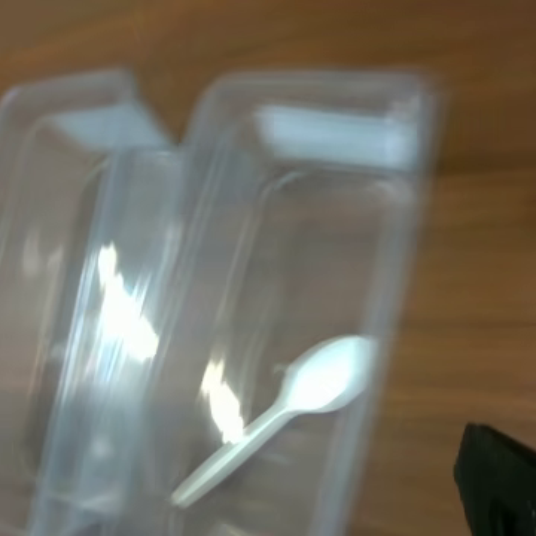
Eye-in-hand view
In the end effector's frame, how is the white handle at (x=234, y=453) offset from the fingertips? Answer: The hand-frame displacement from the fingertips to the white handle at (x=234, y=453) is 0.7 cm to the right, 18.2 cm down and 17.5 cm forward.
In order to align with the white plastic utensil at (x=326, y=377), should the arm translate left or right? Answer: Easy: right.
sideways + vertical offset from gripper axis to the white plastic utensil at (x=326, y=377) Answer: The sideways and vertical offset from the gripper's axis to the white plastic utensil at (x=326, y=377) is 6.7 cm to the right and 12.4 cm down.
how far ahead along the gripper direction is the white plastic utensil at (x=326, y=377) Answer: The white plastic utensil at (x=326, y=377) is 18.3 cm ahead.
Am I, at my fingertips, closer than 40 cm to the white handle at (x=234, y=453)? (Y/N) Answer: Y
